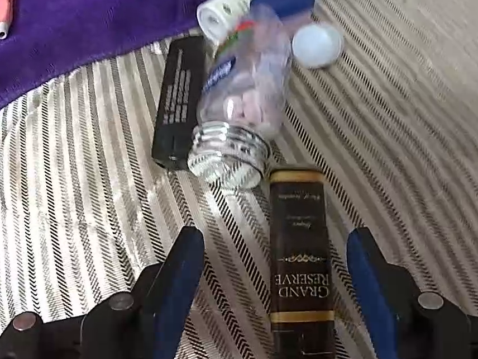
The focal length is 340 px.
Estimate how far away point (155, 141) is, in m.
0.147
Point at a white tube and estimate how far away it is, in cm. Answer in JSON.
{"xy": [225, 8], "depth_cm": 17.1}
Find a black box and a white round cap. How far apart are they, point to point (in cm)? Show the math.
Black box: at (180, 100), depth ≈ 15.7 cm
White round cap: at (316, 45), depth ≈ 16.7 cm
Gap across the image ≈ 7.2 cm
Depth gap = 16.7 - 15.7 = 1.0 cm
Distance = sqrt(gap across the image^2 + depth gap^2) = sqrt(7.2^2 + 1.0^2) = 7.3 cm
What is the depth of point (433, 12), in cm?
22.5
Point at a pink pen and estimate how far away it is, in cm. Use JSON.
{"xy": [4, 8], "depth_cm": 19.4}
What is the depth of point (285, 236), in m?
0.126
